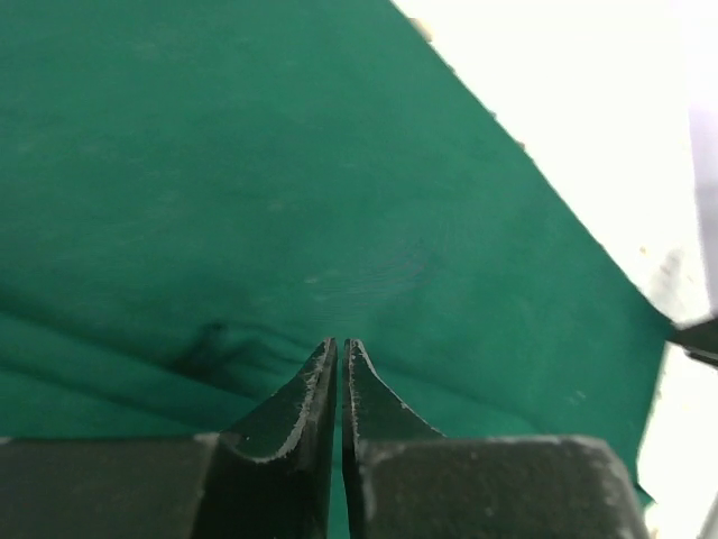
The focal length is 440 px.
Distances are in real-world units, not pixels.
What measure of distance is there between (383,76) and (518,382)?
207 millimetres

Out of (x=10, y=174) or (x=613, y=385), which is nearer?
(x=10, y=174)

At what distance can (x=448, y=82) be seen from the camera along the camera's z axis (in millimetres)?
249

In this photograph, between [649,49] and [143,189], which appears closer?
[143,189]

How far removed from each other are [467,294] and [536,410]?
11.1cm

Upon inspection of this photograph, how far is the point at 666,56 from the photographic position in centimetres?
44.3

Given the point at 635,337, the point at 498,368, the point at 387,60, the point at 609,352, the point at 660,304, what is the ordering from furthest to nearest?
the point at 660,304 → the point at 635,337 → the point at 609,352 → the point at 498,368 → the point at 387,60

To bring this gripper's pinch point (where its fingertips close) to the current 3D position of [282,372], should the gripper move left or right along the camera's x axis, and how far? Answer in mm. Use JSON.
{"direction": "left", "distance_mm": 28}

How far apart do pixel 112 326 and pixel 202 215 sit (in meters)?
0.05

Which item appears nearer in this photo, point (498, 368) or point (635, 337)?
point (498, 368)

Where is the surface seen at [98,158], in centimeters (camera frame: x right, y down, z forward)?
(-9.2, -3.9, 14.8)

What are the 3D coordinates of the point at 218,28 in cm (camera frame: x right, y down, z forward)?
(-5.9, -9.7, 17.1)

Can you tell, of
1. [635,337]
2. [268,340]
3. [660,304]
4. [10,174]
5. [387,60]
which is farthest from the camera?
[660,304]

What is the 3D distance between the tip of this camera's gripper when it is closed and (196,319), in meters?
0.06

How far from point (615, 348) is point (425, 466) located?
0.40 meters

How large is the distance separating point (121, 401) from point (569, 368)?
0.30 meters

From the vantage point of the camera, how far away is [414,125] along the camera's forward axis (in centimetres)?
23.3

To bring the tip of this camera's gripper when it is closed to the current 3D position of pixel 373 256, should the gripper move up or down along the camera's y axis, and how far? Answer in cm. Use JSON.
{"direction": "up", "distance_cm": 3.3}

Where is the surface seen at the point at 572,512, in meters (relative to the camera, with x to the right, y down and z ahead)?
(0.014, 0.017, 0.030)

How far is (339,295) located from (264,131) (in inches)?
3.13

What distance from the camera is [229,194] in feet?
0.57

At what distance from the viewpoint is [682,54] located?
0.47 meters

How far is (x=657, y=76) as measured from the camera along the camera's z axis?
16.89 inches

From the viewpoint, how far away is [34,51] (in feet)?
0.45

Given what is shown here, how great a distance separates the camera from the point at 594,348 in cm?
35.0

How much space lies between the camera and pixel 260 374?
0.18 metres

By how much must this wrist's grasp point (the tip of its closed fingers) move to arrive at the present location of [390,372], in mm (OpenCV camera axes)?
(21, 26, 76)
